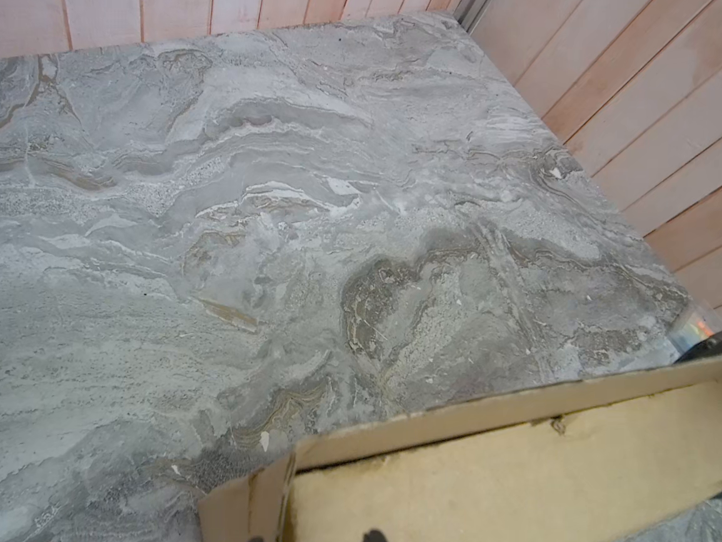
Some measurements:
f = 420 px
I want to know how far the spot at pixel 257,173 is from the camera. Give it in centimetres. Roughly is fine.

40 centimetres

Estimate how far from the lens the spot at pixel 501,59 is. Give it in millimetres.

787 millimetres

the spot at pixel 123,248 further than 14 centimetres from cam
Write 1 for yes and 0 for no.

1

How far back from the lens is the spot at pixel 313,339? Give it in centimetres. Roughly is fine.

34 centimetres

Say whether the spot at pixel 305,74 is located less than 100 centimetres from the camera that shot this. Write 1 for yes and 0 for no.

1

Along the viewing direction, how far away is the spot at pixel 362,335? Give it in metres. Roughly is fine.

0.37 metres

